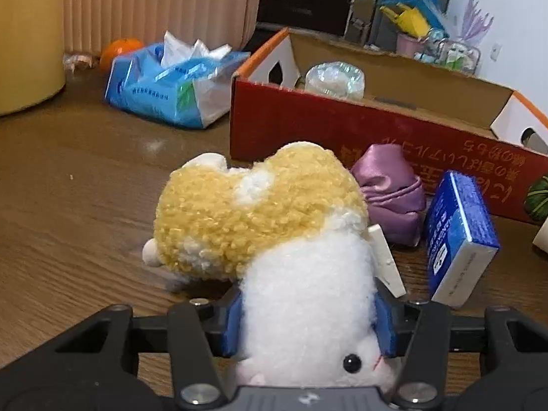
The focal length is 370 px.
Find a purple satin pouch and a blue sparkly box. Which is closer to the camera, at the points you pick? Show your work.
Purple satin pouch: pixel (387, 190), depth ≈ 23.0 cm
Blue sparkly box: pixel (457, 230), depth ≈ 19.4 cm
Compare the depths: 19.4 < 23.0
Closer: blue sparkly box
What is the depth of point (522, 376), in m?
0.057
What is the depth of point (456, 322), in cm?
9.5
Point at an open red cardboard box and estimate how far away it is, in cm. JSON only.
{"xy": [362, 130], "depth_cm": 27.1}
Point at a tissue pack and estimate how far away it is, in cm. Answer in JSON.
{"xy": [168, 85], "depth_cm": 32.3}
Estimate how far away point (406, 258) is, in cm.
24.1
